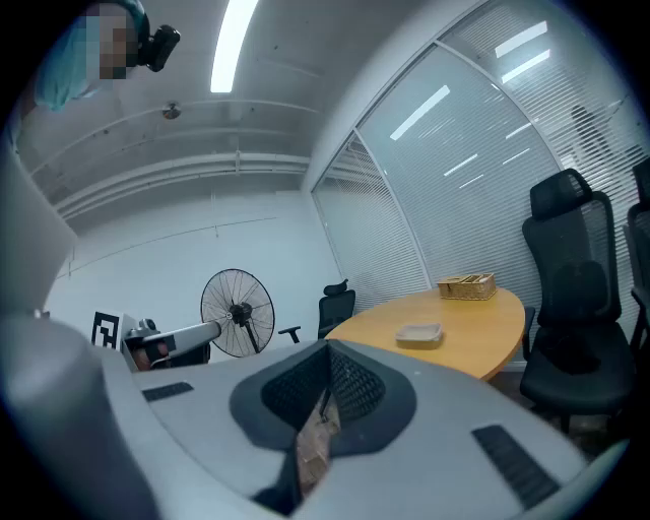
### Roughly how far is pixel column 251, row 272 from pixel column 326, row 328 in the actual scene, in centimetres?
The distance is about 125.2 centimetres.

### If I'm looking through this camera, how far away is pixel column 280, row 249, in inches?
Depth: 81.4 inches.

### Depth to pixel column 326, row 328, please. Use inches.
About 43.7 inches.

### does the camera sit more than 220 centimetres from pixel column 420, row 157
no

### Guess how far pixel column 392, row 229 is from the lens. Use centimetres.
Its depth is about 131.3 centimetres.

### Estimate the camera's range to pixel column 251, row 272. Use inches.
Somewhere near 72.3 inches.

